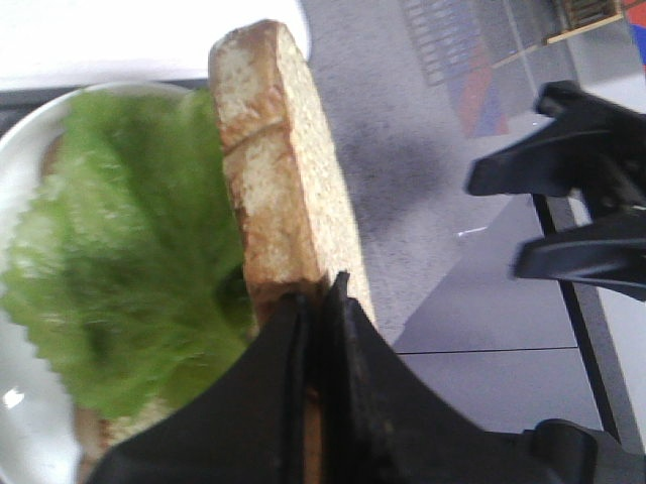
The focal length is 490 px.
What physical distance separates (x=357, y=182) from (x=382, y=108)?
89 millimetres

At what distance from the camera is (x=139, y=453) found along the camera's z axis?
0.06m

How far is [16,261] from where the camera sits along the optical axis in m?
0.15

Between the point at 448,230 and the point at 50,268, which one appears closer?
the point at 50,268

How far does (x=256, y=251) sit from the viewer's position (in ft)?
0.38

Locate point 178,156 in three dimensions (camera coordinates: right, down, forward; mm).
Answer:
(-51, -22, 174)

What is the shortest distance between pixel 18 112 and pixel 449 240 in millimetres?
371

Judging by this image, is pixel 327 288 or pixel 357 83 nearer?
pixel 327 288

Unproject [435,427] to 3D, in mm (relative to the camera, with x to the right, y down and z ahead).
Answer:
(15, 28, 67)

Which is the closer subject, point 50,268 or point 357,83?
point 50,268

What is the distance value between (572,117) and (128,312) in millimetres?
225

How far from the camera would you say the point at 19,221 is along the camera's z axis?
166mm

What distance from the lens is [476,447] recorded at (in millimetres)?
63

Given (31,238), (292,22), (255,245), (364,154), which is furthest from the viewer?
(364,154)

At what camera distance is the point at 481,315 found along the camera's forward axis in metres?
1.08

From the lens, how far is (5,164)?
16.0 centimetres

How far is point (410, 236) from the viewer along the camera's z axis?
409mm

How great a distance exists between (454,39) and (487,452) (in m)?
0.61

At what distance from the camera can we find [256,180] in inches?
4.60

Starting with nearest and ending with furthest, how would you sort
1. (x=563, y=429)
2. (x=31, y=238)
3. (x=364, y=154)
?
(x=31, y=238), (x=364, y=154), (x=563, y=429)

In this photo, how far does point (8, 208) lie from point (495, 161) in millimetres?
202

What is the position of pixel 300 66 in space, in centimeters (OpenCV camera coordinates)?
(-0.7, -4.7, 15.0)

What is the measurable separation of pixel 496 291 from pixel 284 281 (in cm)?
102.9
